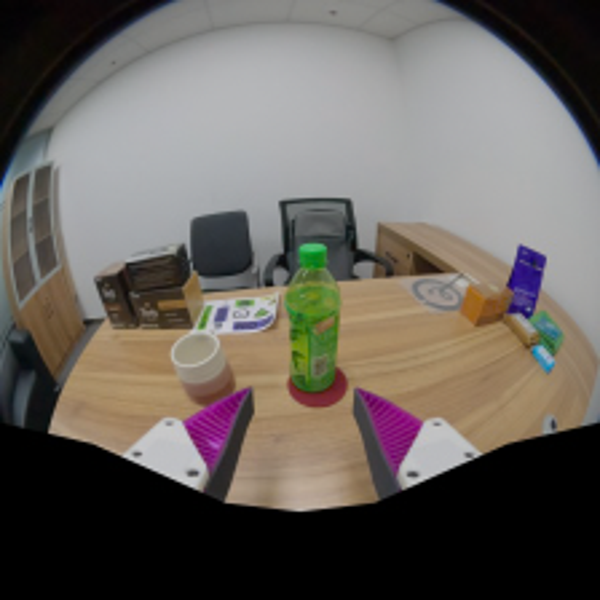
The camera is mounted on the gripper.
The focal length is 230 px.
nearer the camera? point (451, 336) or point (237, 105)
point (451, 336)
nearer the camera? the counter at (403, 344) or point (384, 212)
the counter at (403, 344)
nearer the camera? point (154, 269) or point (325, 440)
point (325, 440)
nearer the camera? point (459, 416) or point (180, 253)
point (459, 416)
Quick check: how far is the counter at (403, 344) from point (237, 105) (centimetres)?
168.0 cm
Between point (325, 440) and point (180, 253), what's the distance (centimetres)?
40.8 cm
